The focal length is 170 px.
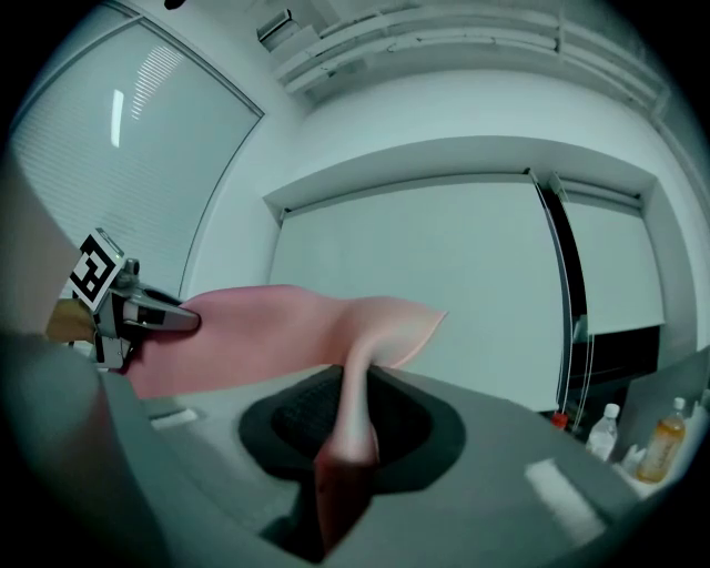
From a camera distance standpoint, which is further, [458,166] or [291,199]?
[291,199]

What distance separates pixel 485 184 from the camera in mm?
495

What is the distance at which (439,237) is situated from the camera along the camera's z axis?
21.13 inches

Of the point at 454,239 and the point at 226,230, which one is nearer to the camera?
the point at 454,239

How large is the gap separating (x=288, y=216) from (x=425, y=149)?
0.806m

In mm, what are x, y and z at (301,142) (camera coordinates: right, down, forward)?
(-361, -933, 897)

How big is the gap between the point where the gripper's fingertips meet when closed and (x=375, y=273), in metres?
0.520

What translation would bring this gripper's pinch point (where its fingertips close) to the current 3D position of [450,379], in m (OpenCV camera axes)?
(0.294, 0.240, 0.315)

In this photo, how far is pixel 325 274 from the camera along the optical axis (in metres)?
0.715

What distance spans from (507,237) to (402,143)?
0.503 metres

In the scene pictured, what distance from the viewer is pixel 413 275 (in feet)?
1.805

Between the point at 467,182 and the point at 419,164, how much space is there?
203 millimetres

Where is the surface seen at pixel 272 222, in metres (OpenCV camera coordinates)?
(-0.507, -0.366, 0.930)

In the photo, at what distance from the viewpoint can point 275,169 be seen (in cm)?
91.3

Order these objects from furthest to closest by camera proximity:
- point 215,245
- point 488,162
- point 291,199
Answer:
point 291,199
point 215,245
point 488,162

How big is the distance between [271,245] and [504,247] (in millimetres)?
1110

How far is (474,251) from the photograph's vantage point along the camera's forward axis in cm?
47.7

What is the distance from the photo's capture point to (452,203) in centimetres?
54.0

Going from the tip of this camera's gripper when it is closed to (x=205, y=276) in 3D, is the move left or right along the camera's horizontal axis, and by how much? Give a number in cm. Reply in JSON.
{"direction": "left", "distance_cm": 66.7}

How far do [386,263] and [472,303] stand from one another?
0.316 metres

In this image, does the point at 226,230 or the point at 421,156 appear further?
the point at 226,230

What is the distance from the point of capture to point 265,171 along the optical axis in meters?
0.854

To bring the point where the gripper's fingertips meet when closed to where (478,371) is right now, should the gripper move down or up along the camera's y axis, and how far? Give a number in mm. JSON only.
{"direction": "down", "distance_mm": 209}

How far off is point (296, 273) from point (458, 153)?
0.868 meters

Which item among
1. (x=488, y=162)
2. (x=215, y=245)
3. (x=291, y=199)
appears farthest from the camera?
(x=291, y=199)

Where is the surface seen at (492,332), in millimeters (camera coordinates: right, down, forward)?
(404, 148, 405)

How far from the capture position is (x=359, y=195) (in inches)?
29.06
